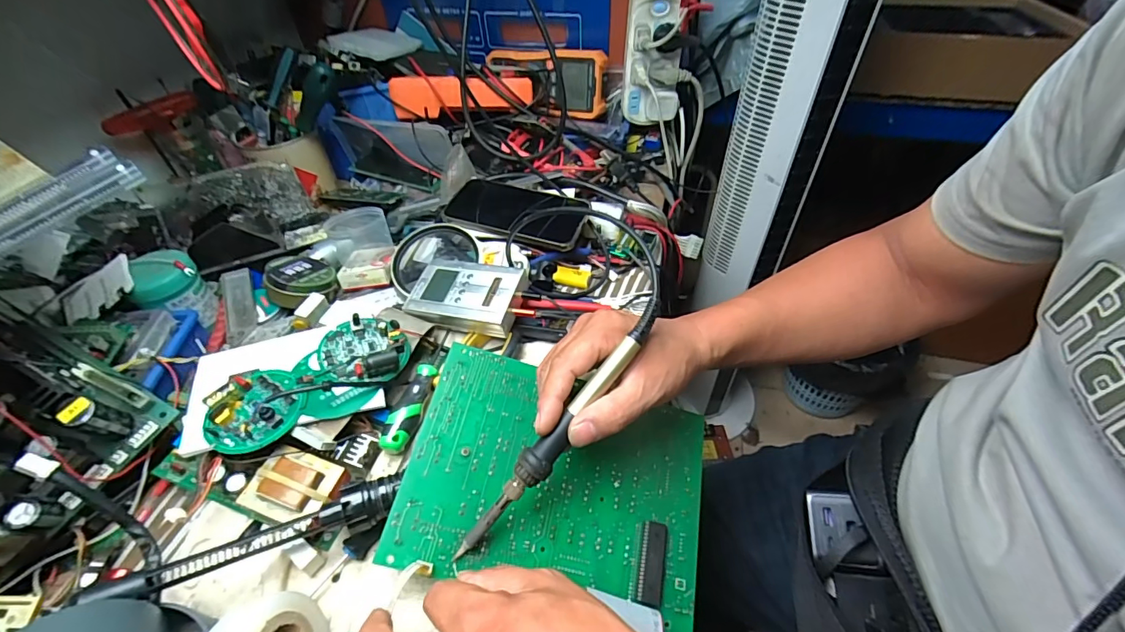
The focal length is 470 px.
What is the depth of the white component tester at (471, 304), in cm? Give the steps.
Edges: (405, 300), (514, 319)
Physical span ≈ 10.6 cm
Span in pixels = √((514 - 405)² + (319 - 300)²) = 111 px
Distance from the camera = focal length · physical span / span in pixels = 470 · 10.6 / 111 = 44.9 cm
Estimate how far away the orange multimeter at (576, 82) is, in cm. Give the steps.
Edges: (485, 63), (607, 66)
Physical span ≈ 17.6 cm
Span in pixels = √((607 - 485)² + (66 - 63)²) = 122 px
Distance from the camera = focal length · physical span / span in pixels = 470 · 17.6 / 122 = 67.8 cm
